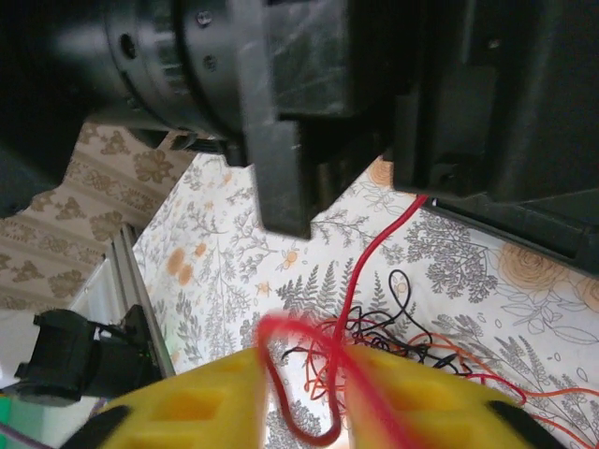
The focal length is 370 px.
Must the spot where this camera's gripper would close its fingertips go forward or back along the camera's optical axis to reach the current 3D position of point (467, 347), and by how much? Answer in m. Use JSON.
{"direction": "forward", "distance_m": 0.144}

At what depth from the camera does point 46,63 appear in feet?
0.352

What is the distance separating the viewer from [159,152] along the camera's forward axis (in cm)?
65.2

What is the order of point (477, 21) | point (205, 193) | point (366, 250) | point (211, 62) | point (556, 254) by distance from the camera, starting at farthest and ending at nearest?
1. point (205, 193)
2. point (366, 250)
3. point (556, 254)
4. point (211, 62)
5. point (477, 21)

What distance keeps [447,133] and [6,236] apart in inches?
28.83

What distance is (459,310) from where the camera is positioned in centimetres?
24.9

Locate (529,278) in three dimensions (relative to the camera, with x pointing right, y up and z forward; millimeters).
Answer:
(144, -34, 230)

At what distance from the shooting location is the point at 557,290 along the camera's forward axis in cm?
21.8

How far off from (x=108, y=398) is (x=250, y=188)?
296 millimetres

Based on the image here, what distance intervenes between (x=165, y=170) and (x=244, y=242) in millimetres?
330

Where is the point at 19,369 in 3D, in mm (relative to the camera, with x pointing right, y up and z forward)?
(-259, -133, 330)

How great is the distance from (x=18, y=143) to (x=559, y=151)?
0.137 meters

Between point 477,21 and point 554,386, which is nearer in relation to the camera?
point 477,21

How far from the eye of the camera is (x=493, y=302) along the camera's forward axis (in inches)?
9.35

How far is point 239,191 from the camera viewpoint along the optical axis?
480mm

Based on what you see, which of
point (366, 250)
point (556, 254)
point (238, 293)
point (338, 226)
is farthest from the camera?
point (238, 293)

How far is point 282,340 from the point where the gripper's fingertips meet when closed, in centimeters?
25.4

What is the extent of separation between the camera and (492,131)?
0.069m

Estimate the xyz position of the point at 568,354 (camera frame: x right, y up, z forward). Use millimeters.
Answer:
(150, -73, 203)

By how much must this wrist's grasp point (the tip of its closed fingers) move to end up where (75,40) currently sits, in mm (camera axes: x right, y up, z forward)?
(-62, 85, 4)

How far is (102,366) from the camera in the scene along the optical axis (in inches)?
15.67

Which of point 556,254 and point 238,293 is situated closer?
point 556,254

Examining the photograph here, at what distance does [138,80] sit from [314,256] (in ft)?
0.892

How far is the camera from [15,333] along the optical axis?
1.113ft

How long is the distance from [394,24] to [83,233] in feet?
2.387

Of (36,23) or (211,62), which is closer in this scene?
(211,62)

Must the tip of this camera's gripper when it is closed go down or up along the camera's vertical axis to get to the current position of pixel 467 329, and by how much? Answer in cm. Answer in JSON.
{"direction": "down", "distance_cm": 3.4}
